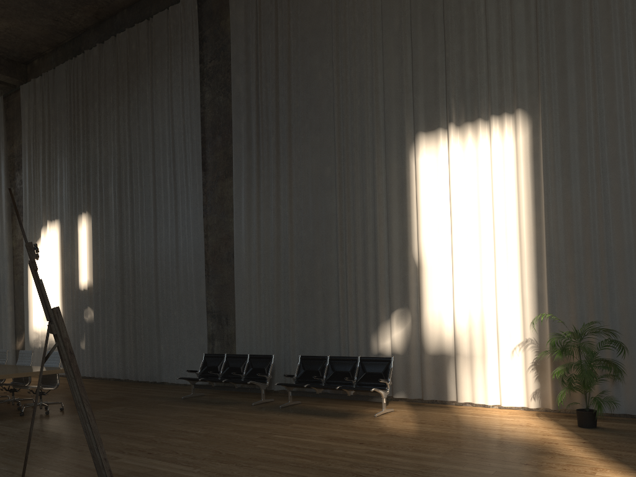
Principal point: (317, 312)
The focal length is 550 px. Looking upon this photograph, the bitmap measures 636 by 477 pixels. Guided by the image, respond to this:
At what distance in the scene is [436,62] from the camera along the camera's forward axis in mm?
8731

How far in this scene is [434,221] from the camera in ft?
28.9

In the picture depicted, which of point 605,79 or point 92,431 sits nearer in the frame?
point 92,431

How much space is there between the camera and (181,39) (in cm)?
1226

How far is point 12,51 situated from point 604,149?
16.0 metres

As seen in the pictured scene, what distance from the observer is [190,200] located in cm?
1209

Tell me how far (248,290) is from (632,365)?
22.6 feet

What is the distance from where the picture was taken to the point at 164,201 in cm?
1261

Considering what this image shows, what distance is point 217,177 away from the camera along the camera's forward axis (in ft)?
38.9

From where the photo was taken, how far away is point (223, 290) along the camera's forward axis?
11.8 m

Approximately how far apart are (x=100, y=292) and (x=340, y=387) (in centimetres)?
844

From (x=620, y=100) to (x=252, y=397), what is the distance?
750 centimetres

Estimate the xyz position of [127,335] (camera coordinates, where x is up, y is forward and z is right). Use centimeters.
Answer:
(-56, 1342, -468)

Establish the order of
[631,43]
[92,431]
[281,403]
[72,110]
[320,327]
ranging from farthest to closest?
[72,110] > [320,327] > [281,403] > [631,43] > [92,431]

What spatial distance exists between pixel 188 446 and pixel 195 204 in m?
6.97

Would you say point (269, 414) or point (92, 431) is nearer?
point (92, 431)

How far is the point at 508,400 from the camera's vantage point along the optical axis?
8117mm

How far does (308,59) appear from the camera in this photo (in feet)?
33.5

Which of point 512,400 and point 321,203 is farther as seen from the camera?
point 321,203

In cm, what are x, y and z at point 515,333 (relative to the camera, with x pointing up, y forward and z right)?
(-32, 805, 291)

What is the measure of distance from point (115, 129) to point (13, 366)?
685cm

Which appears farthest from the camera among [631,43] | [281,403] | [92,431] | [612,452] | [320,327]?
[320,327]

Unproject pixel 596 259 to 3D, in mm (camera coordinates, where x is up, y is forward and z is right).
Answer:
(720, 7418, 3786)
